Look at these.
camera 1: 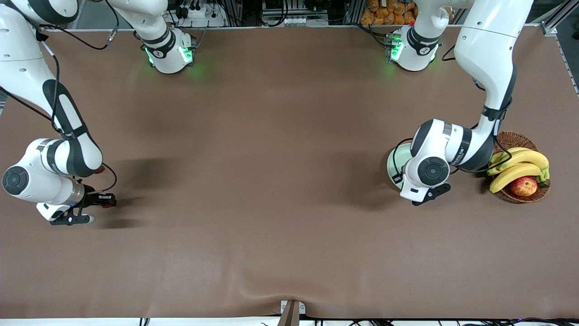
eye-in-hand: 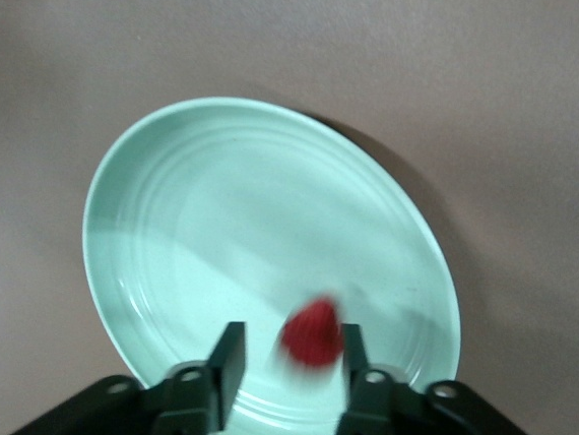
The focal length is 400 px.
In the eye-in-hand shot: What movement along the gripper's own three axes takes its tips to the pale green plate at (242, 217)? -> Head 0.028 meters to the left, 0.056 meters up and 0.041 meters forward.
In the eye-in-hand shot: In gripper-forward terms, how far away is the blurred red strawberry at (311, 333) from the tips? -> Estimated 0.017 meters.
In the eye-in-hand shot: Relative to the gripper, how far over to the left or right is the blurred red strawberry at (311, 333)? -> Should be 0.008 meters to the right.
